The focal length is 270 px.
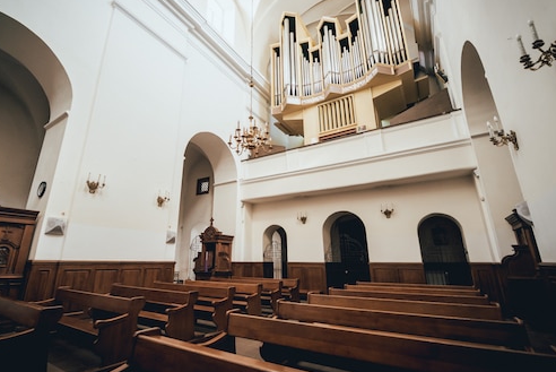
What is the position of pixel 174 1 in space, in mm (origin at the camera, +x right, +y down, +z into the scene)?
(-2720, -4817, 6710)

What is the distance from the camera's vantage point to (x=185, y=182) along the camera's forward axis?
35.4 feet

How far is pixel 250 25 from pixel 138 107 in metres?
6.72

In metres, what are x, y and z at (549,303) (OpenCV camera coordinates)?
(2.83, 1.22, 3.19)

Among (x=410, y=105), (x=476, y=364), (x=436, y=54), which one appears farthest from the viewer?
(x=410, y=105)

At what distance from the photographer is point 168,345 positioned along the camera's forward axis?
1.20 m

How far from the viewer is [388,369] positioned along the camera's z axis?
1796mm

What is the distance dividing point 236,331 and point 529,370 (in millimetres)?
1429

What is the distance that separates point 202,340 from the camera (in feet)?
5.54

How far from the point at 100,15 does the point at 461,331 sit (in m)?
7.41

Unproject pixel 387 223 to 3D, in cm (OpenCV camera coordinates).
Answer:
(264, 90, 705)

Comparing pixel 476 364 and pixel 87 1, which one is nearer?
pixel 476 364

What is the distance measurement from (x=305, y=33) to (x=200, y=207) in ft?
24.8

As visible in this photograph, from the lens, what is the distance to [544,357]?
3.67 ft

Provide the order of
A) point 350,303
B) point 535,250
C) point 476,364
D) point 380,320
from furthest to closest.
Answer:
1. point 535,250
2. point 350,303
3. point 380,320
4. point 476,364

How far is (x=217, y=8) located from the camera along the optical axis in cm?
916

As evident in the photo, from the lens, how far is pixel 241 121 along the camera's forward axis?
9.36m

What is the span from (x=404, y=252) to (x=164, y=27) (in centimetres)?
812

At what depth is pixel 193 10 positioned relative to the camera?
24.0 feet

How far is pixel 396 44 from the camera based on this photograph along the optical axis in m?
8.05

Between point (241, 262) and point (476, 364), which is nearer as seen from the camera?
point (476, 364)

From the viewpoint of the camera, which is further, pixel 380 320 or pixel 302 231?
pixel 302 231

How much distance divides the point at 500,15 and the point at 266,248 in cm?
731
